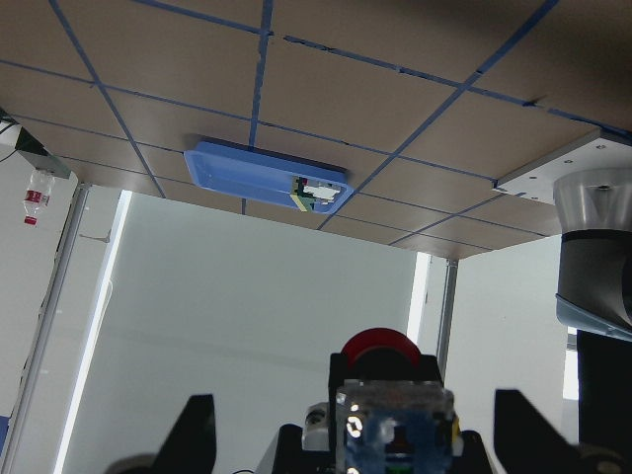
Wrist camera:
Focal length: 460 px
Estimate the distance that separates pixel <201, 38> and pixel <224, 310>. I need it in cm. No need to be exact. Digits only.
195
Estimate the distance that separates pixel <180, 139> and pixel <113, 120>. I need it in cm. No need to be exact. Digits only.
12
Estimate the distance that separates pixel <490, 137> and pixel <5, 55>. I need it in cm. No need to be exact. Digits only.
71
Is distance camera to pixel <201, 38> smaller than 80 cm? (Y/N)
Y
How far is pixel <113, 120> from where the picture was taken in cm? No need to be exact. Digits only.
83
Need to know if pixel <5, 55> is further from the camera than pixel <224, 310>. (Y/N)
N
Seen from the camera, which is farther off, pixel <213, 349> or pixel <490, 137>?
pixel <213, 349>
